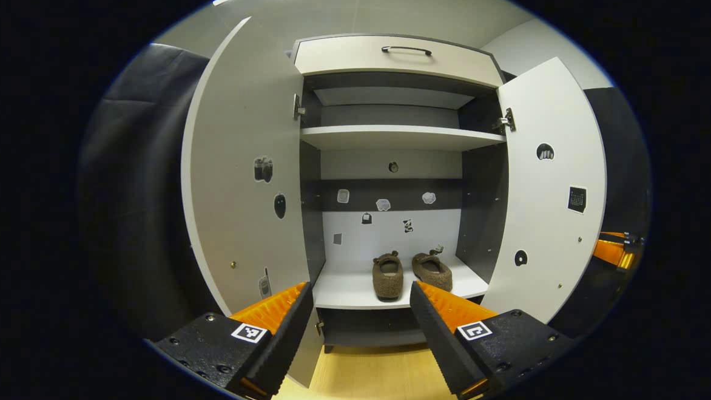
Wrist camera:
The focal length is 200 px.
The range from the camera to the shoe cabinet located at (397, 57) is 295 mm.
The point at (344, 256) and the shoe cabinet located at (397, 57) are 701 mm apart.
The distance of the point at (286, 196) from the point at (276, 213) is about 44 mm.
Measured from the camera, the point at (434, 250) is 655 mm away.
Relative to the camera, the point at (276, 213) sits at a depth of 263 mm.
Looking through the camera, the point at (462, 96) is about 416 mm away.
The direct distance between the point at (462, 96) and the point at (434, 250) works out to 595 mm.
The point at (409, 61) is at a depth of 295 mm.
